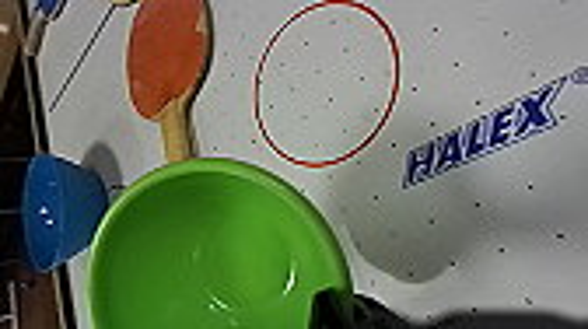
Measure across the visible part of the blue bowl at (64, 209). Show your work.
True size ≈ 12.3 cm
Endpoints: (64, 162), (64, 260)
Apparent size = 260 - 162 = 98 px
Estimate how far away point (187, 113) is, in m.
0.341
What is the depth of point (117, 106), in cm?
44.6
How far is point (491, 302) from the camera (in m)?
0.166
